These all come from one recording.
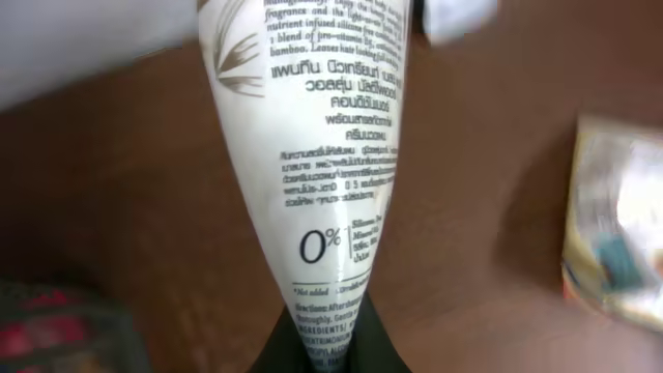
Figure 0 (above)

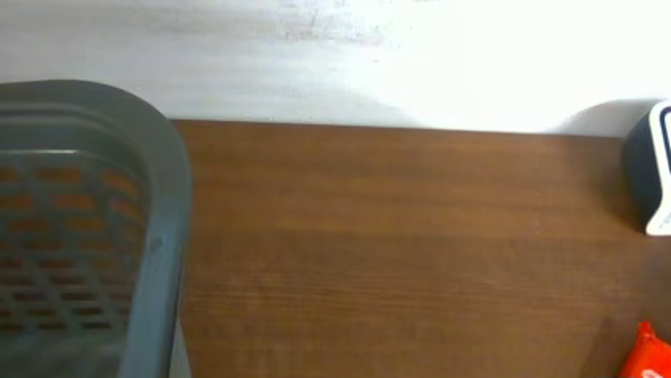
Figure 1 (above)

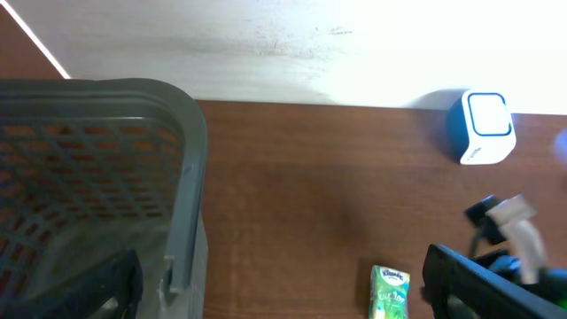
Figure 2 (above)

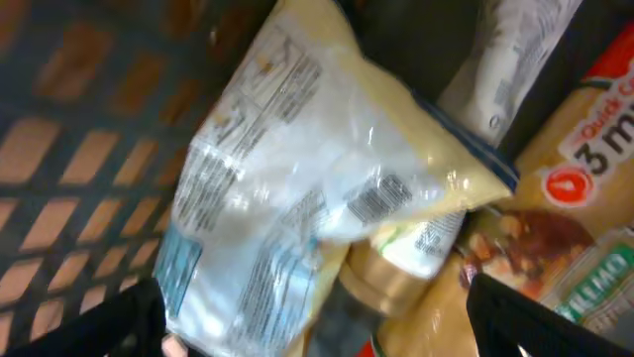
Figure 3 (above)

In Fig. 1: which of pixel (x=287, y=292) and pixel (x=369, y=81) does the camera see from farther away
Pixel (x=369, y=81), I'd say.
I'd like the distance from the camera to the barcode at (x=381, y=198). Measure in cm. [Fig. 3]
That's 14.4 cm.
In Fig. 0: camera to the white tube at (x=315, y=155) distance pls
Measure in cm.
Roughly 6.2 cm.
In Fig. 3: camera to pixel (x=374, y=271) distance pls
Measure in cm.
About 17.0 cm.
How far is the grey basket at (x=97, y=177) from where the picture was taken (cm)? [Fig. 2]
It's about 33.9 cm away.
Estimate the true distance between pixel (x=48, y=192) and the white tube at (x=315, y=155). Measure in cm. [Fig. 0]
Somewhere around 48.7 cm.
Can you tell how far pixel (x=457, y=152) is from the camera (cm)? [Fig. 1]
Estimated at 61.7 cm.
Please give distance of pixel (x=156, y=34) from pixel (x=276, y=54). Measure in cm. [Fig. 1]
It comes to 12.3 cm.
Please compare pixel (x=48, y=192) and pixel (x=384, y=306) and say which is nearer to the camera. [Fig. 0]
Pixel (x=384, y=306) is nearer.
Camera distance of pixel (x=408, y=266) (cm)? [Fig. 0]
It's 34.8 cm away.
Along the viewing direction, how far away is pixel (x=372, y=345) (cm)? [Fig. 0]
Depth: 6.6 cm.
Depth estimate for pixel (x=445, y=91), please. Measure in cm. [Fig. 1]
The camera is 59.0 cm from pixel (x=445, y=91).
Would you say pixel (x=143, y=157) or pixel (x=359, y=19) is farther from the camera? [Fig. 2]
I think pixel (x=359, y=19).
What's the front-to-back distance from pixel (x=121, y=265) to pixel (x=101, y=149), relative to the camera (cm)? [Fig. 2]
The gap is 20.9 cm.
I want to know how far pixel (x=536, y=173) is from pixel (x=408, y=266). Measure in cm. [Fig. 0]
Around 17.0 cm.
